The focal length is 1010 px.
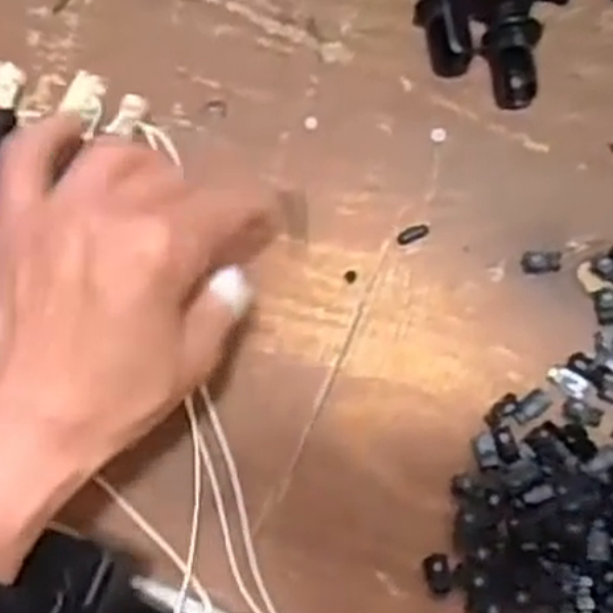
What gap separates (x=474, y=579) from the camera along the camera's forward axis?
38.4 centimetres

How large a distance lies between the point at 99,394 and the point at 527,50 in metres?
0.230

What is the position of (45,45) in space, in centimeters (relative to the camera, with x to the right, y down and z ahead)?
(-11.6, -11.6, 46.4)

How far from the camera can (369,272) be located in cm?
42.6

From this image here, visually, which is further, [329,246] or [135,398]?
[329,246]

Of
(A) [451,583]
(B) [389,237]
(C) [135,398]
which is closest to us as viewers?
(C) [135,398]

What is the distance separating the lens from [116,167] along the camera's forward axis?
35.5 cm

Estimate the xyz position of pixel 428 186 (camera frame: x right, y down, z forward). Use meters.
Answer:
(0.051, -0.049, 0.428)

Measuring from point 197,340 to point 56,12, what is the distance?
20.2 cm

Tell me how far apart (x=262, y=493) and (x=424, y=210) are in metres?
0.135

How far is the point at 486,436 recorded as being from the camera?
398 millimetres

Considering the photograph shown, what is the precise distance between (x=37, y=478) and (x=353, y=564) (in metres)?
0.145

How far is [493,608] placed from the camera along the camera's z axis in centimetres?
38.1

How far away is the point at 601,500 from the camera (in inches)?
15.05

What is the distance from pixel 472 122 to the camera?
17.01 inches

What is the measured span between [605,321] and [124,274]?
0.649ft

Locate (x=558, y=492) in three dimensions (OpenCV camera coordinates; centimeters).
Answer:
(9.7, 7.2, 38.6)

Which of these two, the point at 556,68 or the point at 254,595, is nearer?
the point at 254,595

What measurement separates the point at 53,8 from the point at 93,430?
0.236m

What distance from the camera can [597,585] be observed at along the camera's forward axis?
1.234 feet

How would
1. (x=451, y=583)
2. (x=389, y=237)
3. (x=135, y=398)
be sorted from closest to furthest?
(x=135, y=398), (x=451, y=583), (x=389, y=237)

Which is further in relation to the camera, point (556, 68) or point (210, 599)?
point (556, 68)

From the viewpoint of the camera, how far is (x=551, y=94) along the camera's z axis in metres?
0.432
